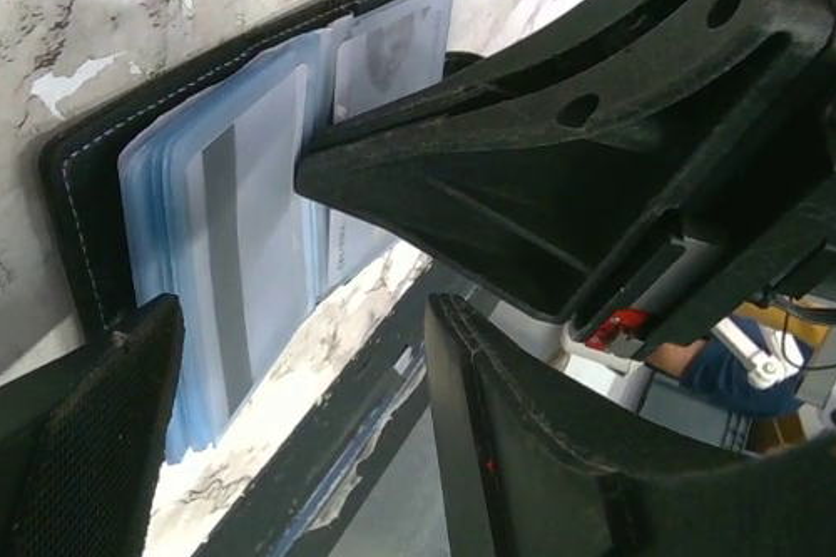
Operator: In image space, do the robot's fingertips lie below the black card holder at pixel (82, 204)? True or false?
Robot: True
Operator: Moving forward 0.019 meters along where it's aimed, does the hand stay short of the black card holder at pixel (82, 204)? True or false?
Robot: False
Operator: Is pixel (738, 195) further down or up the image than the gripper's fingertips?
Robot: Up
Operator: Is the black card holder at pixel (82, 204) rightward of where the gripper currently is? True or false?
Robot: False
